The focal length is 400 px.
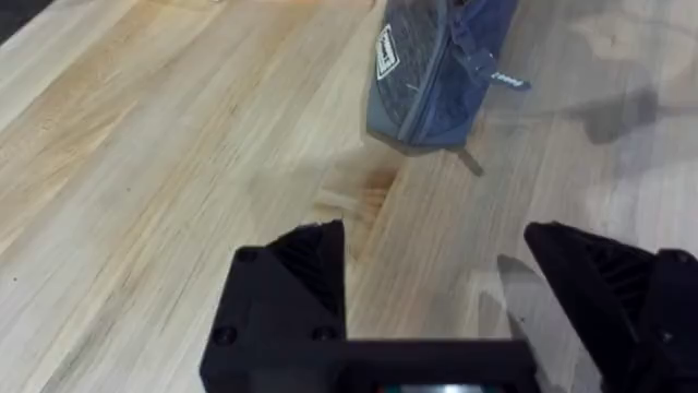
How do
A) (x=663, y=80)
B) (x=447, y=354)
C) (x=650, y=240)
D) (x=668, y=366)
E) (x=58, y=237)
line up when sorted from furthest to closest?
(x=663, y=80) → (x=58, y=237) → (x=650, y=240) → (x=668, y=366) → (x=447, y=354)

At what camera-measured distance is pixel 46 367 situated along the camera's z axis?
0.776 ft

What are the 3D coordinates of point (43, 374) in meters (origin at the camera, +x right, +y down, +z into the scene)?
(-0.179, 0.103, 0.234)

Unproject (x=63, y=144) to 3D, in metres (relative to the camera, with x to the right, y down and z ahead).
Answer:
(-0.226, -0.045, 0.318)

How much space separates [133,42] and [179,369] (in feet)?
0.993

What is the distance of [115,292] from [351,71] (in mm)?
242

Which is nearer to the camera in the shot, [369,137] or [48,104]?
[369,137]

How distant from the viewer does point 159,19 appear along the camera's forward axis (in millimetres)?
387

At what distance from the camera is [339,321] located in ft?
0.401

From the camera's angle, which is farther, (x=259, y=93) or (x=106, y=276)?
(x=259, y=93)

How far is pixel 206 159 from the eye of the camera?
302 mm

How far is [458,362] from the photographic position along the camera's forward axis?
0.099m

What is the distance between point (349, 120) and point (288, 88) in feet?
0.205

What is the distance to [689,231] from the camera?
252 mm

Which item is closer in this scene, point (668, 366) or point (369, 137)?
point (668, 366)

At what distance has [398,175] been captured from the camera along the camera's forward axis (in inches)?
11.24

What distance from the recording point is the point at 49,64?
36.3 cm

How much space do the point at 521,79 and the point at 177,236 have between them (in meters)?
0.290

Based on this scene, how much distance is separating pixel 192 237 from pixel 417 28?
0.203 metres

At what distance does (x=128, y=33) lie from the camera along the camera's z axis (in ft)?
1.245

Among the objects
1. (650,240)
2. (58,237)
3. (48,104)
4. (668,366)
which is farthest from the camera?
(48,104)

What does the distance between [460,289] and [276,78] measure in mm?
227

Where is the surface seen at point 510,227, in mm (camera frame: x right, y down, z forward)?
(108, 18, 261)
